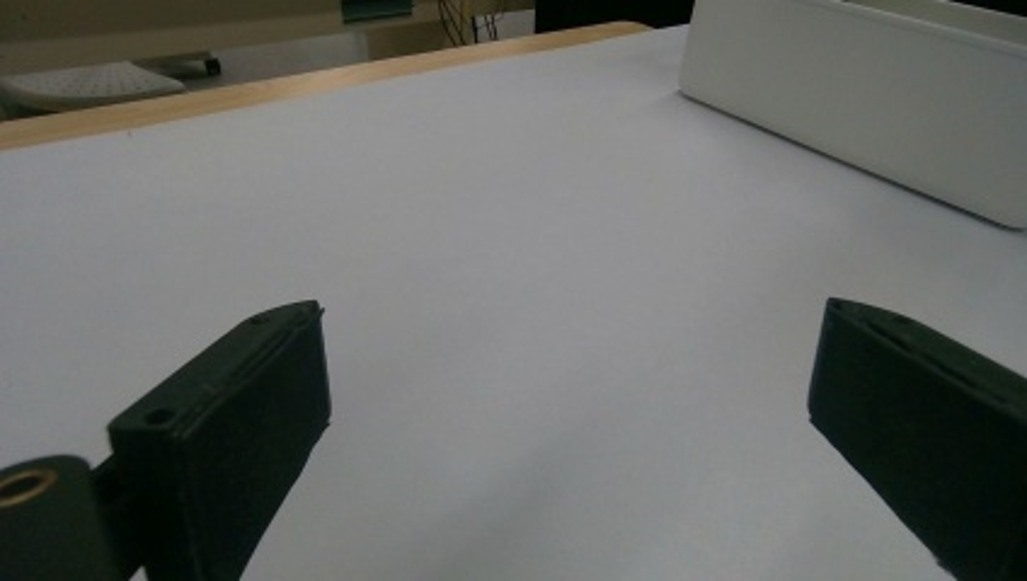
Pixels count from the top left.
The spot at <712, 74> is 0.027 meters above the table.
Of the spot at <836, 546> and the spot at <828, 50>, the spot at <828, 50> is higher.
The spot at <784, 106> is 0.024 meters above the table.
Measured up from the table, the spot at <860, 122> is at 0.032 meters.
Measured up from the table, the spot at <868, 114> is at 0.038 meters.
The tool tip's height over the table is 0.078 meters.
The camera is 0.157 meters above the table.
